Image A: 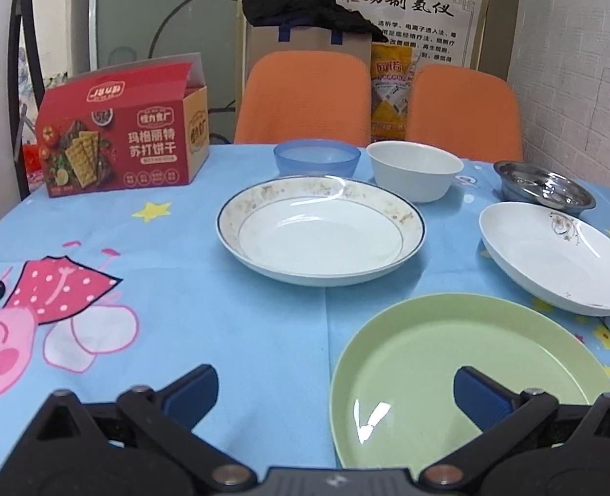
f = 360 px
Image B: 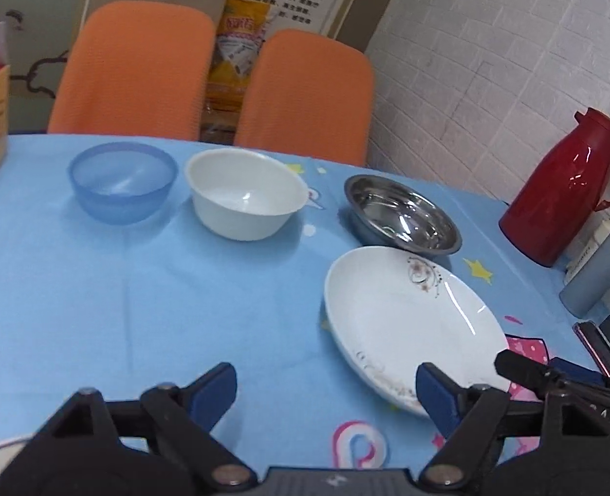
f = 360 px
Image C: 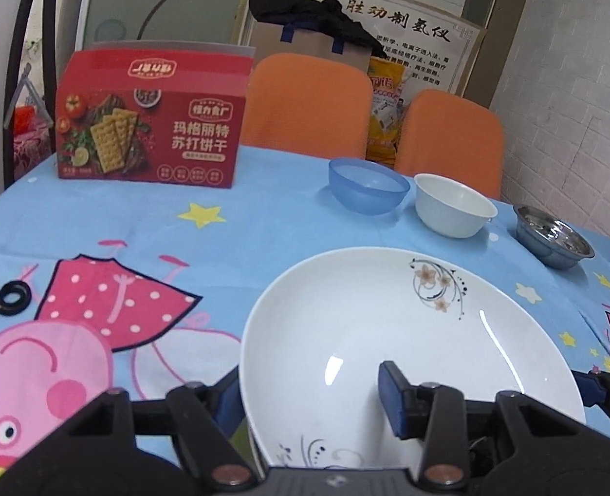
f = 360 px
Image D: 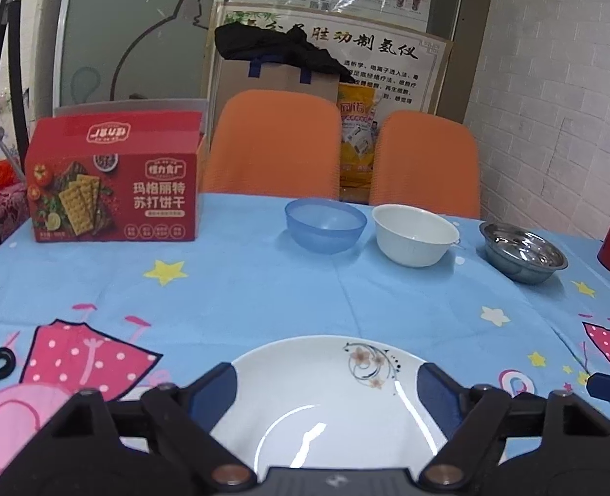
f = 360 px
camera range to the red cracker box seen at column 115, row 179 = 37 cm.
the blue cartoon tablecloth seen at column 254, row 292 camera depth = 35 cm.
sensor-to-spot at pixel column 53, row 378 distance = 21 cm.
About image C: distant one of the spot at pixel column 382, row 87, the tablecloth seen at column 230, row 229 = The spot at pixel column 382, row 87.
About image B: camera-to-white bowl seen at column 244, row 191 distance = 36 cm.
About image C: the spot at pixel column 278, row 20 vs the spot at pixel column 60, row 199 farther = The spot at pixel column 278, row 20.
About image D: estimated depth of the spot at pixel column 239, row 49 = 107 cm.
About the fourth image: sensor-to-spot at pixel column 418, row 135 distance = 100 cm.
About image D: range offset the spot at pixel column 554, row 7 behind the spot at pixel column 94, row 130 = 41 cm.
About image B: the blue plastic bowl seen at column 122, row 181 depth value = 31 cm.
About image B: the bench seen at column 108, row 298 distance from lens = 23 cm.
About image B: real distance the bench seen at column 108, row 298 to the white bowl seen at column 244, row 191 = 18 cm.
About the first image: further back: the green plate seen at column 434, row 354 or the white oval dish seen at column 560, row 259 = The white oval dish.
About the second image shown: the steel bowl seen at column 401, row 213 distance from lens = 42 cm.
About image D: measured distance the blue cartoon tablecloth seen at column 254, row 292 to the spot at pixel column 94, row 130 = 27 cm.
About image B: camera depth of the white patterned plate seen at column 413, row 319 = 31 cm.
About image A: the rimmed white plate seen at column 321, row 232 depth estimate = 33 cm.
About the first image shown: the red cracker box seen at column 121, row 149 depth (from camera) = 39 cm.
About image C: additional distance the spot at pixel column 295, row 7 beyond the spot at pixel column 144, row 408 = 93 cm.
